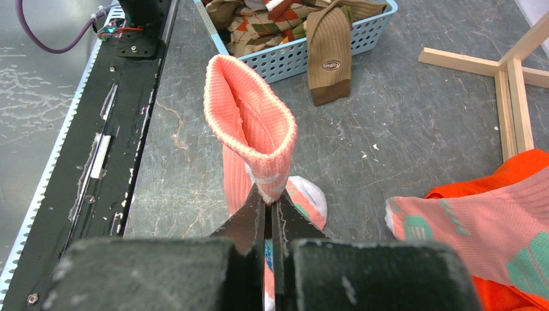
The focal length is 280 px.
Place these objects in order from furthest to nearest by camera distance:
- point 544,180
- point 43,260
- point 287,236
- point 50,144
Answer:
point 50,144
point 43,260
point 544,180
point 287,236

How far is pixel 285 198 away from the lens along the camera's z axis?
0.116m

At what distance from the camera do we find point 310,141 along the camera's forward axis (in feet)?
1.397

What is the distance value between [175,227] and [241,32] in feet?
1.022

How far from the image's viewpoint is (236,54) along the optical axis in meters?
0.435

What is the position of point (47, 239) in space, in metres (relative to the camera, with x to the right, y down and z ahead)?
(-0.288, 0.106, 0.354)

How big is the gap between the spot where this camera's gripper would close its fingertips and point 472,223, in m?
0.179

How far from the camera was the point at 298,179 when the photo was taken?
38.3 cm

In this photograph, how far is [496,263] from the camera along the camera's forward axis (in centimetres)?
21.8

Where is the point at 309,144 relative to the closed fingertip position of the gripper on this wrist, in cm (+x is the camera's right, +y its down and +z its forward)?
(5.7, -3.4, 27.4)

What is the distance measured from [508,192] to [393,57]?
0.380 meters

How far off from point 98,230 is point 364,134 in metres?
0.397

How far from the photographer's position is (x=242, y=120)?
0.450ft

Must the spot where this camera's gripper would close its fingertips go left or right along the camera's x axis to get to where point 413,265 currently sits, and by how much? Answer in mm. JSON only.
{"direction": "right", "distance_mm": 18}

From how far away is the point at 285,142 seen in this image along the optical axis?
3.96 inches

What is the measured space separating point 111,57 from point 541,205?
592 millimetres

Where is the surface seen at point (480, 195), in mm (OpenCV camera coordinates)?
(155, 30, 208)

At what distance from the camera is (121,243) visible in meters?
0.034

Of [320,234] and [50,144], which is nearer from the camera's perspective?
[320,234]

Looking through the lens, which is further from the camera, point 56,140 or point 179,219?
point 56,140

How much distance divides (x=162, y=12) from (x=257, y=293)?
1.966 ft

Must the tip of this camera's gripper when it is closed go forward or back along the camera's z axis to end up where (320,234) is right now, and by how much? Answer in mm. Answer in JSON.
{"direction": "back", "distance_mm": 70}

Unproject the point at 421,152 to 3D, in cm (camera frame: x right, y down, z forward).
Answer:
(22.3, -0.6, 42.0)

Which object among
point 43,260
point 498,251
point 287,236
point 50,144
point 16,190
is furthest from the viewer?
point 50,144

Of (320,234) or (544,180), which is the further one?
(544,180)

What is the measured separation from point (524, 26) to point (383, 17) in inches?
13.32

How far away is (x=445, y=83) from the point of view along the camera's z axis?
1.575 feet
